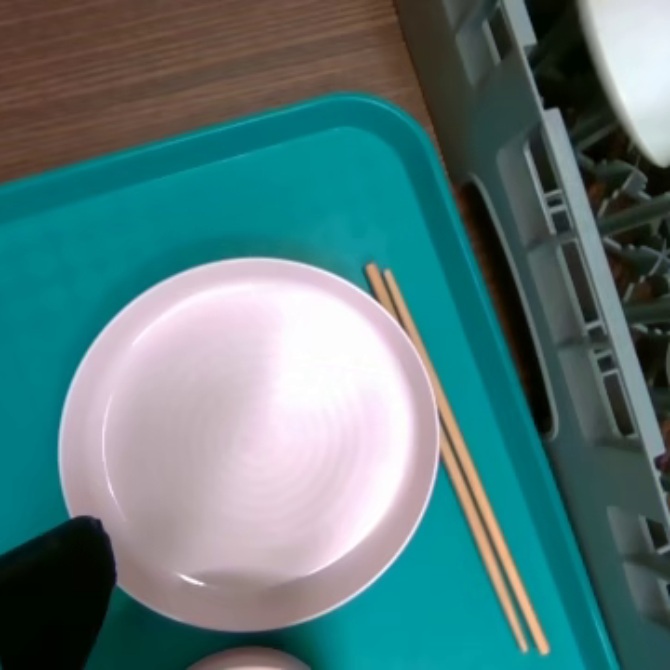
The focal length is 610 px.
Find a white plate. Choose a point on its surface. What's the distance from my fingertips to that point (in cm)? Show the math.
Where the fingertips would meet: pixel (395, 551), depth ≈ 9.5 cm
White plate: pixel (248, 455), depth ≈ 31.8 cm
Ahead = object depth - fingertip depth = 31.8 - 9.5 = 22.3 cm
Right of the fingertips ≈ -8.0 cm
Down from the fingertips ≈ 2.8 cm
Straight-line distance = sqrt(ahead^2 + right^2 + down^2) = sqrt(22.3^2 + (-8.0)^2 + 2.8^2) = 23.9 cm
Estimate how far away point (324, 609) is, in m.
0.307
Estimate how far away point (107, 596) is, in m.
0.096
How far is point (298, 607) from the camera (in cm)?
30.8
